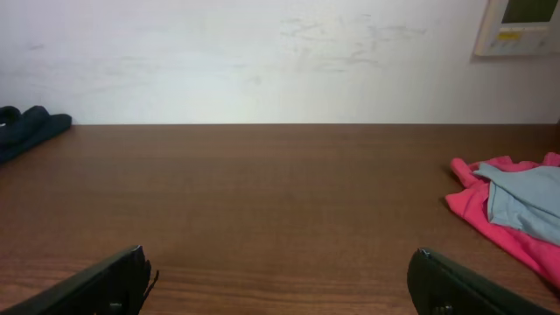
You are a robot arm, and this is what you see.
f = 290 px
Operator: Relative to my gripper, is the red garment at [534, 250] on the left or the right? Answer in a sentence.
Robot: To grasp the red garment at [534, 250], the jaws have to slide right.
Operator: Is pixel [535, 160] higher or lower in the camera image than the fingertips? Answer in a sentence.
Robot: In the camera image, pixel [535, 160] appears higher than the fingertips.
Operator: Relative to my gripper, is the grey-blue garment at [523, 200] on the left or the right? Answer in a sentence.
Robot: To grasp the grey-blue garment at [523, 200], the jaws have to slide right.
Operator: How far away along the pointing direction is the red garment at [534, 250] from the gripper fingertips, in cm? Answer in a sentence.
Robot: Looking down the gripper's axis, the fingertips are behind the red garment at [534, 250] by 15.4 cm.
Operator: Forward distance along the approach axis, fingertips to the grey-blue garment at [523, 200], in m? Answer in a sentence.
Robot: Ignoring sideways offset, the grey-blue garment at [523, 200] is ahead of the fingertips along the gripper's axis by 0.227 m.
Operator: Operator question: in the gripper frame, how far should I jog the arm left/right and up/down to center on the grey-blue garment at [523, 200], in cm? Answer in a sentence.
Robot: The alignment correction needed for the grey-blue garment at [523, 200] in the gripper frame is 30.6 cm to the right and 12.5 cm down.
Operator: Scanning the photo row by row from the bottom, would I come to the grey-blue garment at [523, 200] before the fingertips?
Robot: No.
